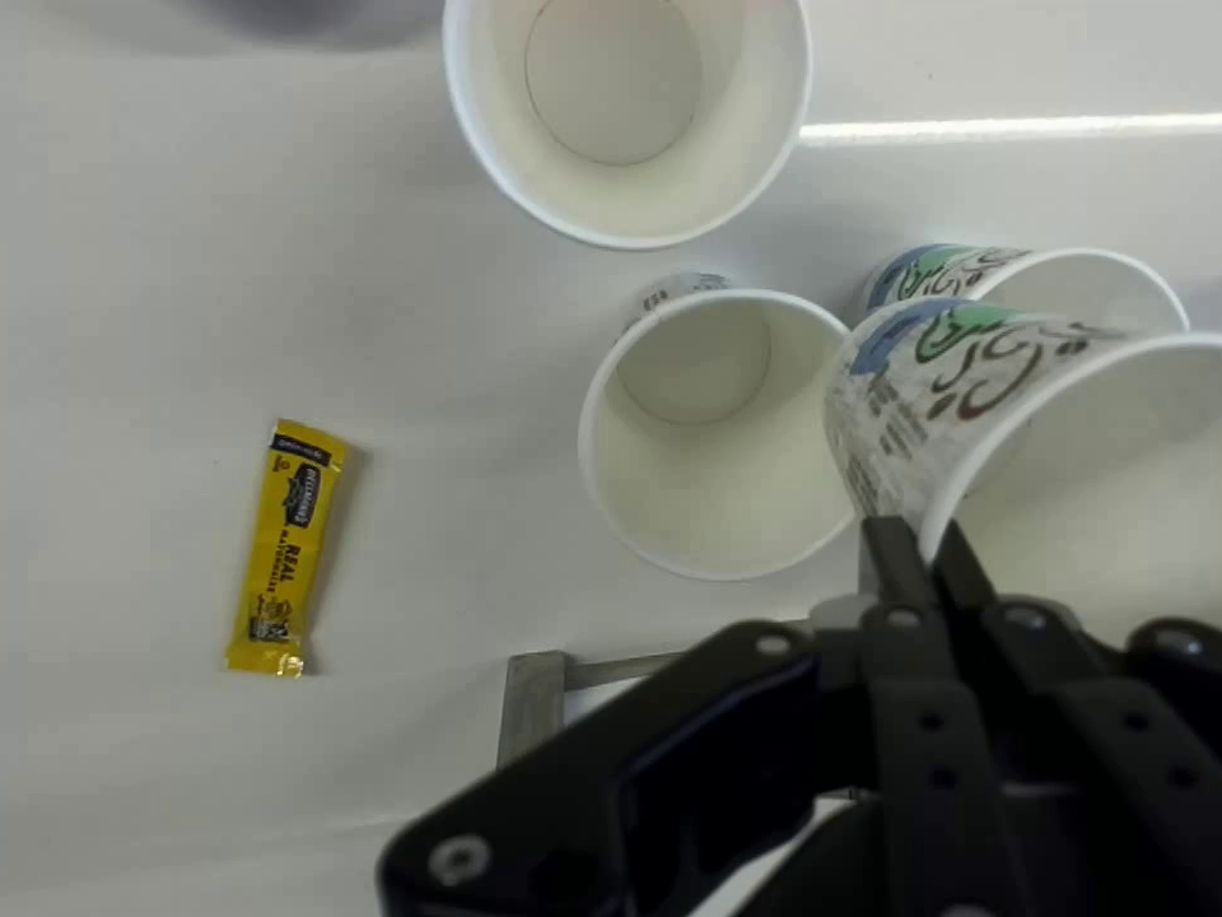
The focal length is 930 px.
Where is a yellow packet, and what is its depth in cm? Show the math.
Pixel: (308, 454)
Edges: (252, 543), (318, 556)
Apparent size = sqrt((318 - 252)^2 + (556 - 543)^2) = 67 px
Actual size ≈ 2.6 cm
Distance from the camera = focal length * actual size / apparent size = 930 * 2.6 / 67 = 36.1 cm
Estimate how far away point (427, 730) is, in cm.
41.5
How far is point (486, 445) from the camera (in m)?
0.37
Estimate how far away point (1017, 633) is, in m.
0.12
